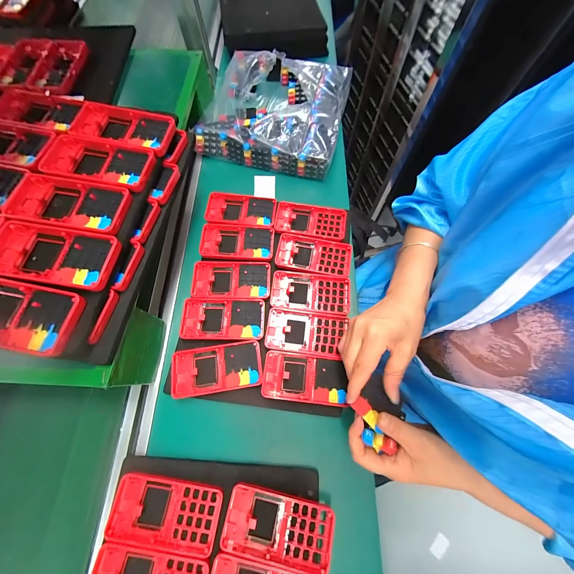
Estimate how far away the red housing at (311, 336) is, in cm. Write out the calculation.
Opposite edges: (266, 327), (341, 337)
Actual size: about 11.2 cm
Size in pixels = sqrt((341 - 266)^2 + (337 - 327)^2) = 76 px
Focal length: about 250 px
Distance from the camera = focal length * actual size / size in pixels = 250 * 11.2 / 76 = 36.8 cm
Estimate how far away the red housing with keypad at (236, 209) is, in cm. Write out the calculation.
Opposite edges: (206, 207), (275, 213)
Actual size: about 12.6 cm
Size in pixels = sqrt((275 - 206)^2 + (213 - 207)^2) = 69 px
Distance from the camera = focal length * actual size / size in pixels = 250 * 12.6 / 69 = 45.7 cm
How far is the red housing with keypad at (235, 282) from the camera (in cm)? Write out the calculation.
Opposite edges: (192, 278), (270, 281)
Actual size: about 12.4 cm
Size in pixels = sqrt((270 - 192)^2 + (281 - 278)^2) = 78 px
Distance from the camera = focal length * actual size / size in pixels = 250 * 12.4 / 78 = 39.7 cm
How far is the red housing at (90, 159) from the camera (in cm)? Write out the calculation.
Opposite edges: (46, 151), (152, 173)
Actual size: about 13.5 cm
Size in pixels = sqrt((152 - 46)^2 + (173 - 151)^2) = 108 px
Distance from the camera = focal length * actual size / size in pixels = 250 * 13.5 / 108 = 31.2 cm
